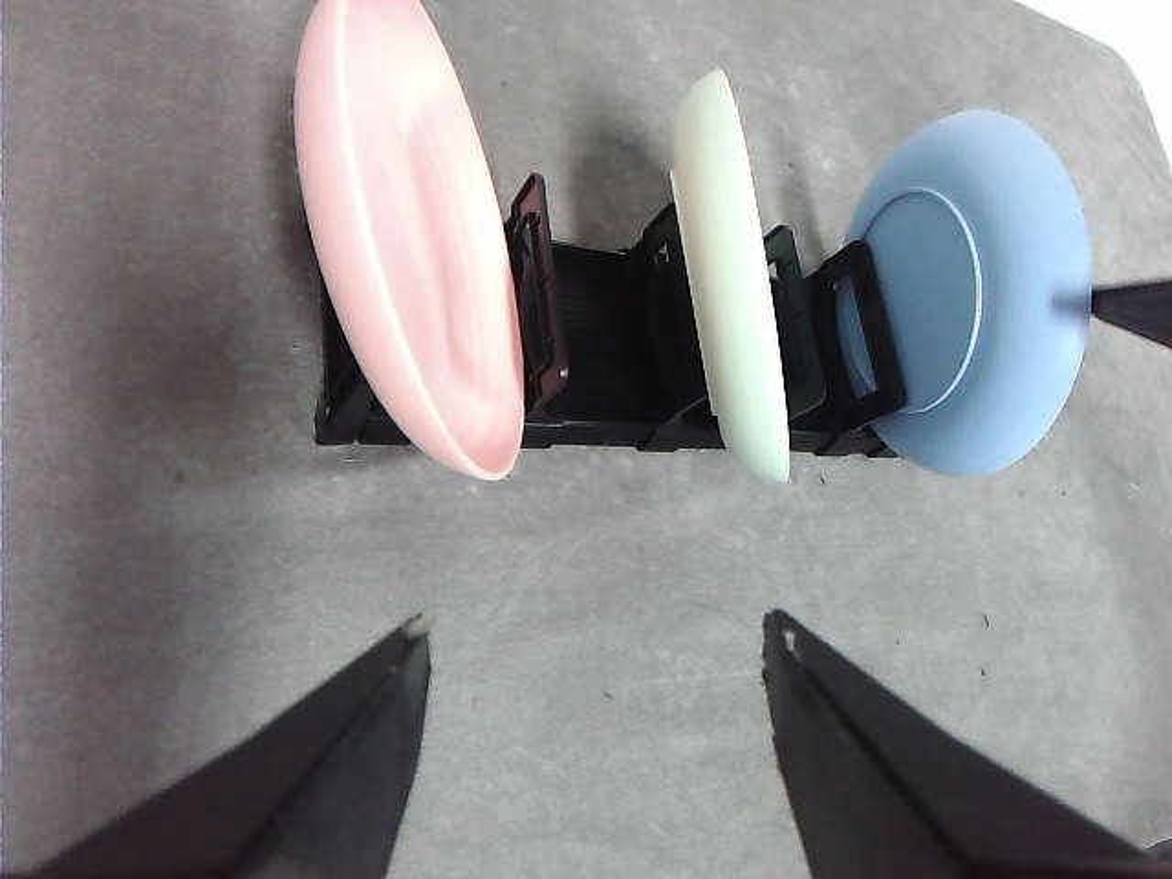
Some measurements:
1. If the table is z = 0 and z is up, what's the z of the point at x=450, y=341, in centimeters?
4.4
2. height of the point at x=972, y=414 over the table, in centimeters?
11.4
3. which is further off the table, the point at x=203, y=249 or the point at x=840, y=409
point at x=840, y=409
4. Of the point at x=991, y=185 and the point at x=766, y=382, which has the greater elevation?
point at x=991, y=185
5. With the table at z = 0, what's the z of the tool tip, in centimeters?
26.2
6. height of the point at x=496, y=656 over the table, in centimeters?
0.0
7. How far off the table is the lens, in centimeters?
37.2
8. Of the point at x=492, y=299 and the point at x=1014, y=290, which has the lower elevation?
point at x=492, y=299
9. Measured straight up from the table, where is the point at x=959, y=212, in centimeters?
14.3
